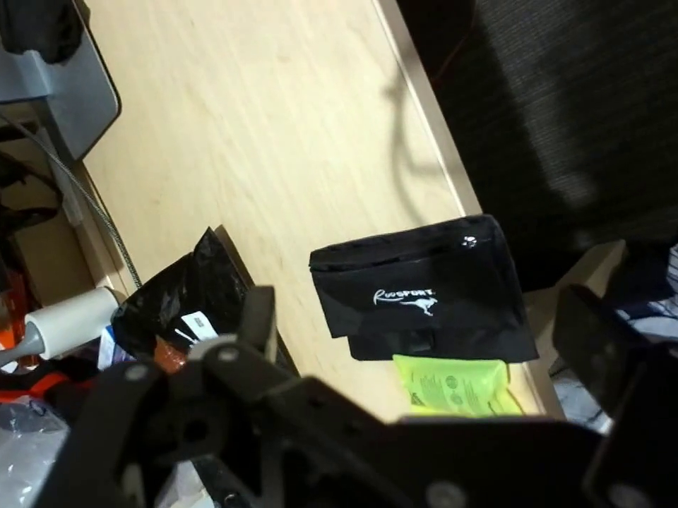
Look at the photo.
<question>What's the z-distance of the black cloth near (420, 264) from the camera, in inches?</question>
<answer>It's 14.1 inches away.</answer>
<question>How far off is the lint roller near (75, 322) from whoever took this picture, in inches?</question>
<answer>Depth: 26.7 inches.</answer>
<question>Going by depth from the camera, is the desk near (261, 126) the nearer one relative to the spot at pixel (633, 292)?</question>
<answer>Yep</answer>
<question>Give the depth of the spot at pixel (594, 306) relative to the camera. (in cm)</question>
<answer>Looks like 14.5 centimetres.</answer>
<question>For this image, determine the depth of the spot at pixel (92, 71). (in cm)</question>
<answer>60.2 centimetres or so.</answer>
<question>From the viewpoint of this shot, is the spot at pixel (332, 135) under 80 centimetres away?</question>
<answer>Yep</answer>
